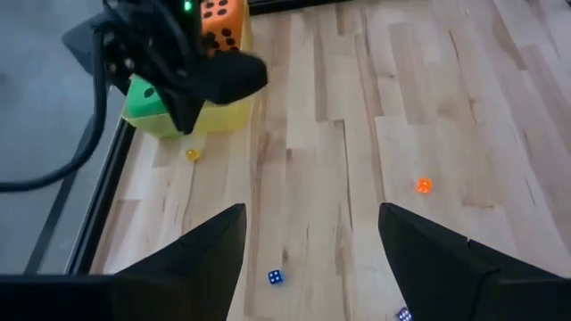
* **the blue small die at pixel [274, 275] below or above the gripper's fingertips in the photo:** below
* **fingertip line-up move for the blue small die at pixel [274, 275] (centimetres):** left: 2.7, then down: 18.4
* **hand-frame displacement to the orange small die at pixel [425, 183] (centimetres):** right: 16.0, then down: 9.0, then forward: 23.2
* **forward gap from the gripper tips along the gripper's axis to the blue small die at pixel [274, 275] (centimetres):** 17.5
